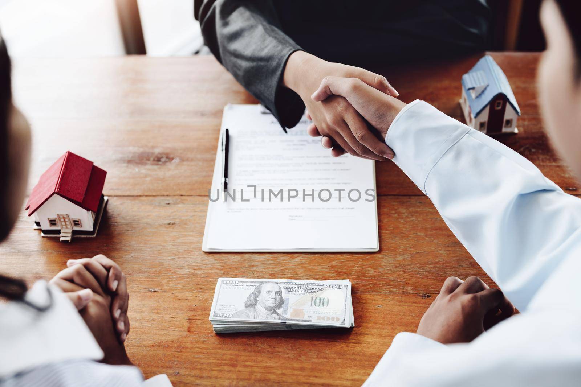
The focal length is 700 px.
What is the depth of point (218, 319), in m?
0.766
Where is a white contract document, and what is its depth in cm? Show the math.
Position in the image: (287, 191)
Opposite edges: (214, 167), (376, 223)
Size in pixels = sqrt((376 - 214)**2 + (223 - 167)**2) = 171 px
Real size ~ 22.5 cm
Depth = focal length * real size / size in pixels = 700 * 22.5 / 171 = 92.1 cm
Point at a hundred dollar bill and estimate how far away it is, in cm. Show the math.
Position in the image: (280, 302)
Opposite edges: (212, 303), (350, 302)
Size in pixels = sqrt((350 - 212)**2 + (303 - 302)**2) = 138 px
Real size ~ 15.5 cm
Depth = focal length * real size / size in pixels = 700 * 15.5 / 138 = 78.6 cm
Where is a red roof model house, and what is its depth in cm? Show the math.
Position in the image: (69, 198)
Opposite edges: (52, 235), (85, 159)
Size in pixels = sqrt((85 - 52)**2 + (235 - 159)**2) = 83 px
Real size ~ 10.4 cm
Depth = focal length * real size / size in pixels = 700 * 10.4 / 83 = 87.7 cm
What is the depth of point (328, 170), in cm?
95.4
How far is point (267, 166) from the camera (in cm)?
96.1
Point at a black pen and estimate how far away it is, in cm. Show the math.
Position in the image: (225, 159)
Opposite edges: (224, 200), (225, 128)
Size in pixels = sqrt((225 - 224)**2 + (200 - 128)**2) = 72 px
Real size ~ 9.9 cm
Depth = focal length * real size / size in pixels = 700 * 9.9 / 72 = 96.2 cm
